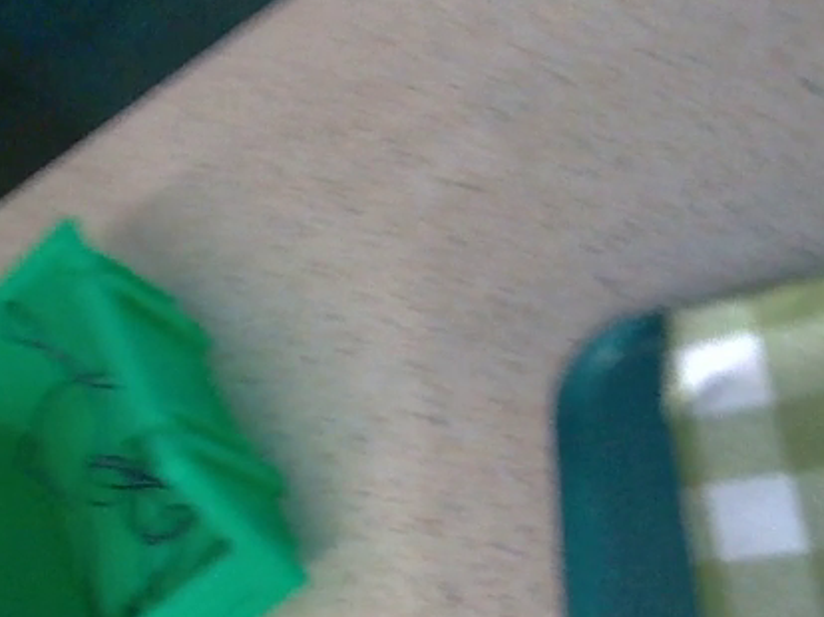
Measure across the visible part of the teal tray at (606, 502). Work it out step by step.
Actual size ≈ 4.0 cm
Edge pixels: (562, 551), (685, 537)
Size in the image = √((685 - 562)² + (551 - 537)²) = 124 px
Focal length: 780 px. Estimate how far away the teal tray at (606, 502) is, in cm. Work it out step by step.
Distance = focal length · actual size / size in the image = 780 · 4.0 / 124 = 25.2 cm
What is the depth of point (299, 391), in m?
0.346
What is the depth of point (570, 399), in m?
0.280
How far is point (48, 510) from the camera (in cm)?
36.9
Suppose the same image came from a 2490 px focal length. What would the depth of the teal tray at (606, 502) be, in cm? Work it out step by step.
Distance = focal length · actual size / size in the image = 2490 · 4.0 / 124 = 80.3 cm
